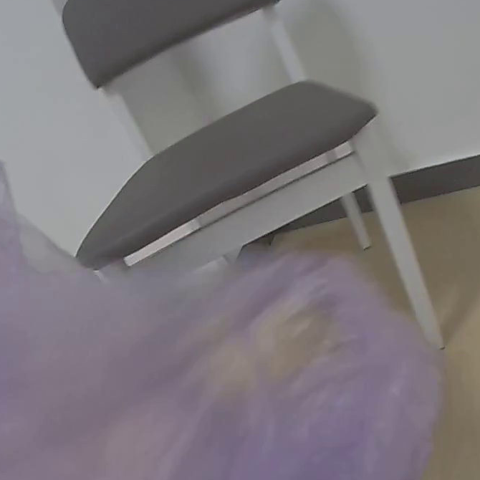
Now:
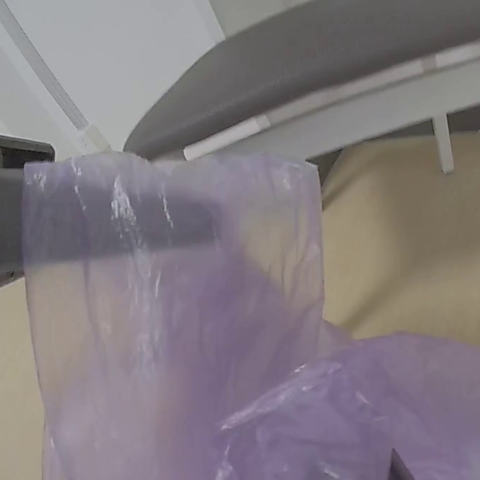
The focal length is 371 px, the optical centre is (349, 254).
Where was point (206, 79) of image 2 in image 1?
[139, 198]
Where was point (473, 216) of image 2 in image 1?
[391, 283]
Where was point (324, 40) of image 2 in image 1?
[226, 160]
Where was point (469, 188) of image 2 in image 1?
[386, 259]
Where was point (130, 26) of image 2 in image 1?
[69, 149]
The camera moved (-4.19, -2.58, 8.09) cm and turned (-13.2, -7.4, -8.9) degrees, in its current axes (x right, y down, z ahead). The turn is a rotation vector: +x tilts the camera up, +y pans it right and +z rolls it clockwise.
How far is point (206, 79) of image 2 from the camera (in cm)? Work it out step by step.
In image 1: (139, 198)
Lens distortion: too large to triangulate
Depth by eye ≈ 35.7 cm
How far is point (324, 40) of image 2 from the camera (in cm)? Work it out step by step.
In image 1: (226, 160)
Lens distortion: too large to triangulate
Depth by eye ≈ 30.2 cm
